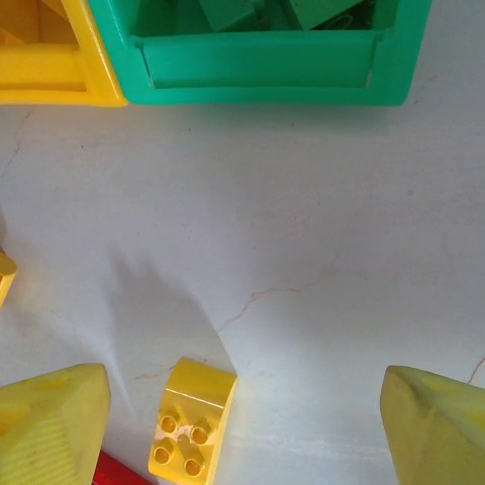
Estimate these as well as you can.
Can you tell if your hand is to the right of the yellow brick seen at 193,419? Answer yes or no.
yes
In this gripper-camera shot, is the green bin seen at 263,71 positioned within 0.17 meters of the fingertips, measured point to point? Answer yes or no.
yes
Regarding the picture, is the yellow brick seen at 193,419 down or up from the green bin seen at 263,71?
down
